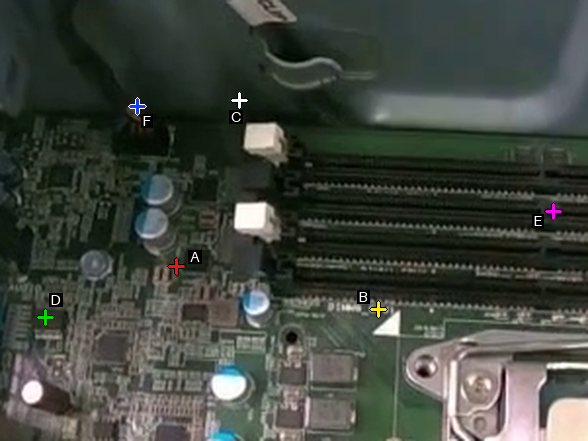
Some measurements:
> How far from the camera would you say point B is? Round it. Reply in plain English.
Roughly 19 centimeters from the viewpoint.
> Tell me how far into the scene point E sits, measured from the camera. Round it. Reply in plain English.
19 centimeters, roughly.
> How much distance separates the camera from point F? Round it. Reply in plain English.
That's 20 centimeters.
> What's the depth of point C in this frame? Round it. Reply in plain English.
20 centimeters from the camera.
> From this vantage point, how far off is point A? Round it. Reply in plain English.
That's 20 centimeters.
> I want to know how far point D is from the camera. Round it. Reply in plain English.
Depth: 19 centimeters.
